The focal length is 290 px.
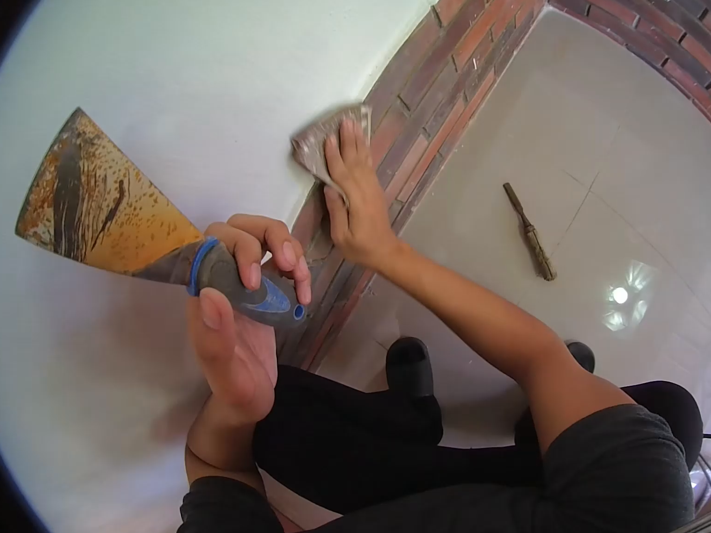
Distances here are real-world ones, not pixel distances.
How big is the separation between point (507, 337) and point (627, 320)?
5.102ft

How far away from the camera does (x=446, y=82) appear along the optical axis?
36.4 cm

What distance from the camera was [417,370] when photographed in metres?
0.627

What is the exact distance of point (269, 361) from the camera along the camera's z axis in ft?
0.684

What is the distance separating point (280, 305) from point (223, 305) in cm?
7.2

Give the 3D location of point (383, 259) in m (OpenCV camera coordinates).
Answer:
(0.035, -0.009, 0.352)

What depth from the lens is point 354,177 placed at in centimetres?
30.0

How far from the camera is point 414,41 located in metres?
0.246

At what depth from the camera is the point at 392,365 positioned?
670 millimetres

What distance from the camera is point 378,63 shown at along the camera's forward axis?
0.250 meters

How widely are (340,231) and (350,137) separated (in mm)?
106

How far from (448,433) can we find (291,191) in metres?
0.674

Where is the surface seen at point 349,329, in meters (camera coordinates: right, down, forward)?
(-0.023, 0.210, 0.940)

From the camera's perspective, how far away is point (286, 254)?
0.508 feet

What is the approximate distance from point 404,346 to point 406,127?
1.582 feet

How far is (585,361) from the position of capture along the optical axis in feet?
1.449

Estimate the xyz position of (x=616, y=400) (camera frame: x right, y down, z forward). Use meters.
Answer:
(0.237, 0.131, 0.158)

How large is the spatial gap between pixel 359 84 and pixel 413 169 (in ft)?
0.842
